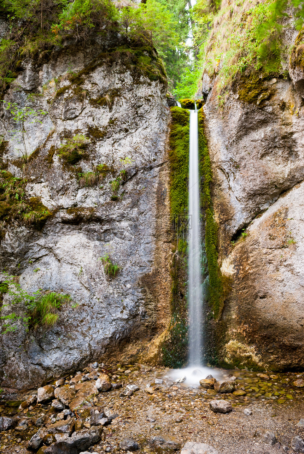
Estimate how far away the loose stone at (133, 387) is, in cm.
396.5
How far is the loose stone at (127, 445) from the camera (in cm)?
274.2
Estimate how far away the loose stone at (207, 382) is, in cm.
393.8
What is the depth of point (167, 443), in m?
2.76
